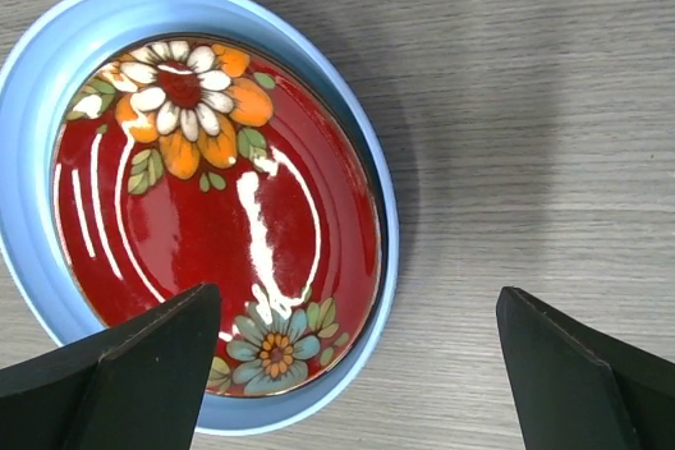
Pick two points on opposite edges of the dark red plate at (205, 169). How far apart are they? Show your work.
Actual size ≈ 15.3 cm
Edges: (67, 112), (368, 310)
Size in pixels = sqrt((368 - 67)^2 + (310 - 112)^2) = 360 px
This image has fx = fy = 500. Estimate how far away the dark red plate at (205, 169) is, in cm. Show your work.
Depth = focal length * actual size / size in pixels = 500 * 15.3 / 360 = 21.2 cm
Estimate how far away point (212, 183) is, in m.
0.21
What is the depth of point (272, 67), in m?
0.19
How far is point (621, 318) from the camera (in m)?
0.20
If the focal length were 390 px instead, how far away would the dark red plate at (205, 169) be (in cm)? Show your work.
Depth = focal length * actual size / size in pixels = 390 * 15.3 / 360 = 16.6 cm
